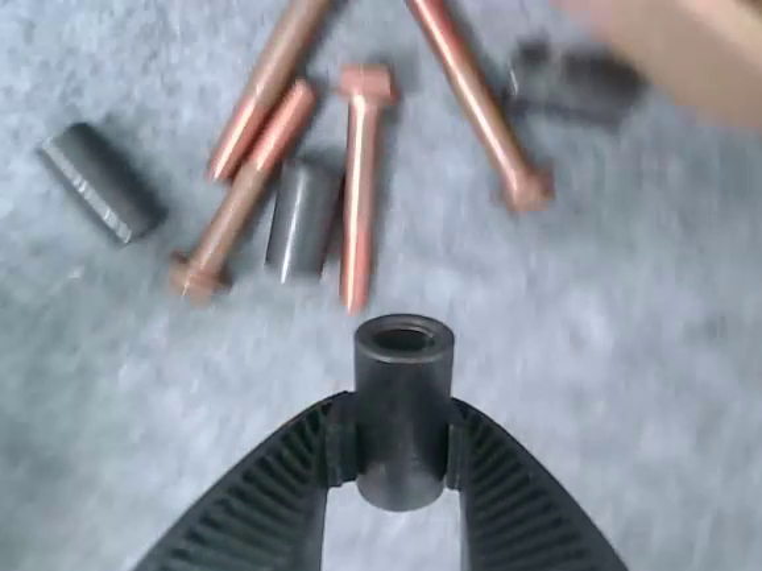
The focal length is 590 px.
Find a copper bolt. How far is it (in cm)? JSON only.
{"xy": [198, 277], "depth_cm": 18.0}
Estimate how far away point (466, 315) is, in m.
0.201
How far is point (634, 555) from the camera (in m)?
0.238
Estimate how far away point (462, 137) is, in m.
0.180
